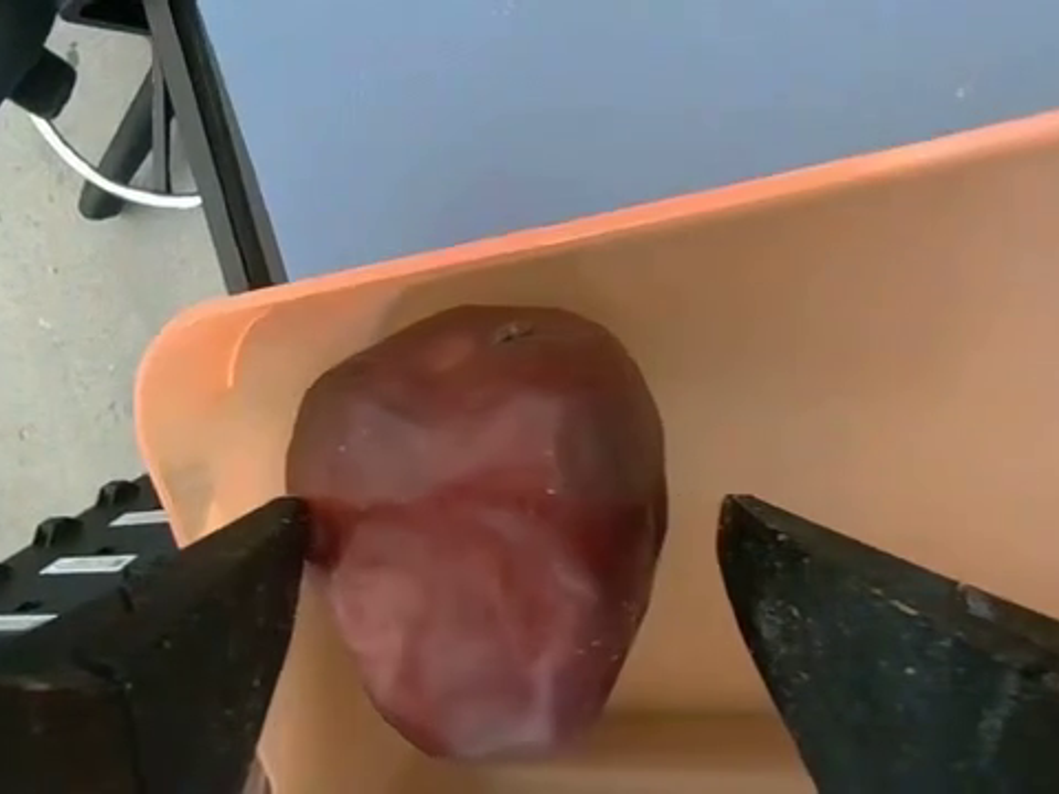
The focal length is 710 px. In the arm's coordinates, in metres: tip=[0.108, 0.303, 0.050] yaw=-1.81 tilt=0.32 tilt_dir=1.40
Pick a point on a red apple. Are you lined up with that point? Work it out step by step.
Red apple: at (482, 550)
Where the gripper would land: (509, 520)
Gap right in the image: about 0.001 m
Gap up in the image: about 0.006 m (measured parallel to the ground, though from here the point appears below the landing spot)
Image right, in the arm's axes = (cos(yaw), sin(yaw)) = (cos(-1.81), sin(-1.81)) = (-0.237, -0.972)
Image up, in the arm's axes = (-sin(yaw), cos(yaw)) = (0.972, -0.237)
Move = gap right * image right + gap up * image up = 0.001 * (-0.237, -0.972) + 0.006 * (0.972, -0.237) = (0.006, -0.002) m
Goal = tip + move = (0.108, 0.303) + (0.006, -0.002) = (0.114, 0.301) m
Length of the move = sqrt(0.006^2 + (-0.002)^2) = 0.006 m
Lined up (within 0.02 m)? 0.006 < 0.02, so yes
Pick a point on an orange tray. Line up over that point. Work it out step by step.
Orange tray: at (879, 331)
Where the gripper would land: (509, 520)
Gap right in the image: about 0.059 m
Gap up in the image: about 0.021 m
Image right, in the arm's axes = (cos(yaw), sin(yaw)) = (cos(-1.81), sin(-1.81)) = (-0.237, -0.972)
Image up, in the arm's axes = (-sin(yaw), cos(yaw)) = (0.972, -0.237)
Move = gap right * image right + gap up * image up = 0.059 * (-0.237, -0.972) + 0.021 * (0.972, -0.237) = (0.006, -0.062) m
Goal = tip + move = (0.108, 0.303) + (0.006, -0.062) = (0.114, 0.241) m
Length of the move = sqrt(0.006^2 + (-0.062)^2) = 0.062 m
Lined up before the move (within 0.02 m)? 0.062 >= 0.02, so no
